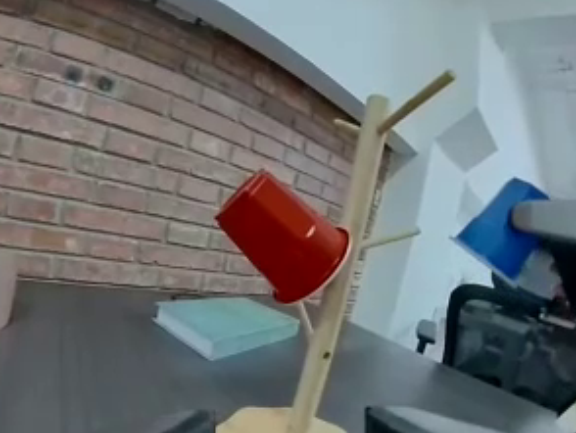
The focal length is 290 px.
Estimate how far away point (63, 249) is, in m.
0.556
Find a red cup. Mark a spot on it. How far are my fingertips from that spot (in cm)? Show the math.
Where the fingertips would meet: at (307, 396), depth ~ 11.0 cm
Red cup: at (298, 251), depth ~ 18.8 cm
Ahead = object depth - fingertip depth = 18.8 - 11.0 = 7.8 cm
Right of the fingertips ~ -0.1 cm
Down from the fingertips ~ -5.9 cm
Total distance = sqrt(ahead**2 + right**2 + down**2) = sqrt(7.8**2 + (-0.1)**2 + (-5.9)**2) = 9.8 cm
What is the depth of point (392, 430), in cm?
7.5
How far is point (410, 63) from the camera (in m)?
0.955
